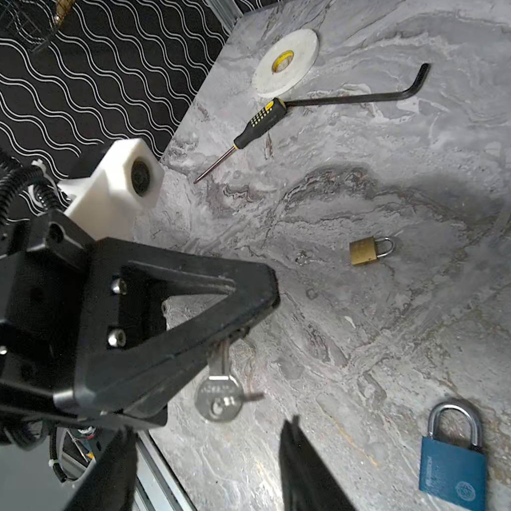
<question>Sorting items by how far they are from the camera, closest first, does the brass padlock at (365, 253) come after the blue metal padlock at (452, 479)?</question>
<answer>yes</answer>
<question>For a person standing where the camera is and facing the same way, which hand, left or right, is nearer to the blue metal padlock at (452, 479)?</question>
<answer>right</answer>
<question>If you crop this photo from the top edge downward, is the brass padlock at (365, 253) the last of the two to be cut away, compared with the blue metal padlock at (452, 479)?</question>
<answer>no</answer>
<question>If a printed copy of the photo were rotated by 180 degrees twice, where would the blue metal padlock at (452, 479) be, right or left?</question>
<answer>right</answer>
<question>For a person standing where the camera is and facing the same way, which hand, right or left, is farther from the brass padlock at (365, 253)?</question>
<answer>left</answer>
